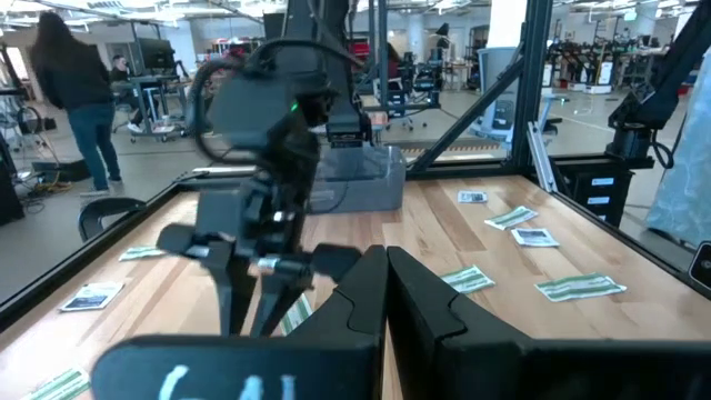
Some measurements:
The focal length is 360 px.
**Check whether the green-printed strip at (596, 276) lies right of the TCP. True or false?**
True.

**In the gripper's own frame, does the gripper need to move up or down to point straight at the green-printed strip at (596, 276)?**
Down.

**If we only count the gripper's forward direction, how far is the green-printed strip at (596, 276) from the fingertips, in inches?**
11 in.

